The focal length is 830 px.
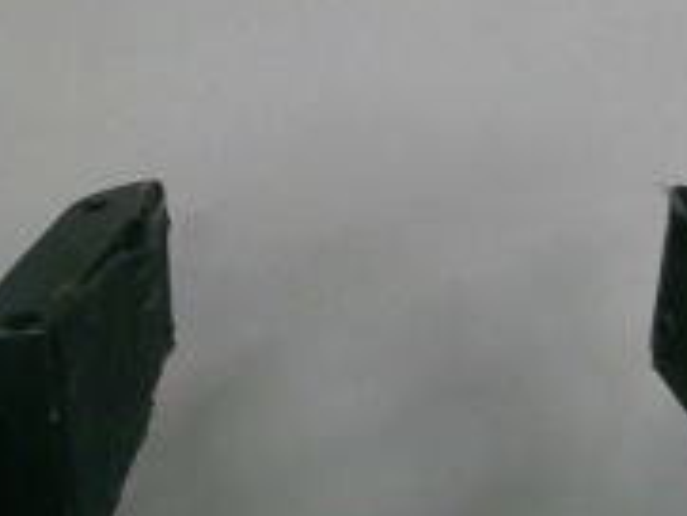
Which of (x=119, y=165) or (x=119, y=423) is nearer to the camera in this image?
(x=119, y=423)

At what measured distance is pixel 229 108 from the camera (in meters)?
0.143

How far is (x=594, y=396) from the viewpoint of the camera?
0.125m

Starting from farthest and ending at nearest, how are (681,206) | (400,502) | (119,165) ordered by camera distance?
1. (119,165)
2. (400,502)
3. (681,206)

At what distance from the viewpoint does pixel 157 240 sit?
9.2 centimetres

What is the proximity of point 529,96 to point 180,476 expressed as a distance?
0.090m

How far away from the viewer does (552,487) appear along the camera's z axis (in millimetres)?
118

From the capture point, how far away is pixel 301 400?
0.120 metres

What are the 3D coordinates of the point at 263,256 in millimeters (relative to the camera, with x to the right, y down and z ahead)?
(-13, 0, 130)

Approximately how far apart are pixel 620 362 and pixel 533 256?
0.069ft

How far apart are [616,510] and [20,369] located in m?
0.086

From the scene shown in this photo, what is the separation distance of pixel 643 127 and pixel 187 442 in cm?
9.7

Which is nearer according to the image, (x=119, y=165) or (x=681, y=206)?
(x=681, y=206)

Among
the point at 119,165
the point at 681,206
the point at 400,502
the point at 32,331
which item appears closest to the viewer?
the point at 32,331

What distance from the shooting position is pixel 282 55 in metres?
0.150

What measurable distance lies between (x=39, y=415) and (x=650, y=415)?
91 millimetres

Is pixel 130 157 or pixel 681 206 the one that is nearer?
pixel 681 206

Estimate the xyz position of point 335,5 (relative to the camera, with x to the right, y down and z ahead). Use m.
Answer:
(-0.001, -0.049, 0.157)

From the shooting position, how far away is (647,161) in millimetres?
146

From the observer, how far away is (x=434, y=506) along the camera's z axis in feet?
0.377

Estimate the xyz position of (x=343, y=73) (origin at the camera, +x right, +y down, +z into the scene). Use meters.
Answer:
(0.000, -0.034, 0.149)

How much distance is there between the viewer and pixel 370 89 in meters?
0.148
